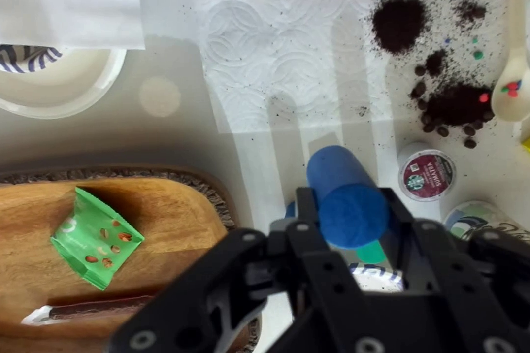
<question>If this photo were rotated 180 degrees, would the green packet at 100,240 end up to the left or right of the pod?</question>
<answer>right</answer>
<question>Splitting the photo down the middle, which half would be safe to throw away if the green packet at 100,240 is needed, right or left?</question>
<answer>right</answer>
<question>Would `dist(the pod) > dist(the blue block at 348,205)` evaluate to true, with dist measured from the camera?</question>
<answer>yes</answer>
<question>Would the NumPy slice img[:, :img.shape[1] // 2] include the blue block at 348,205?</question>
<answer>no</answer>
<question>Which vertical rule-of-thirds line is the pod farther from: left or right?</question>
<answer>left</answer>
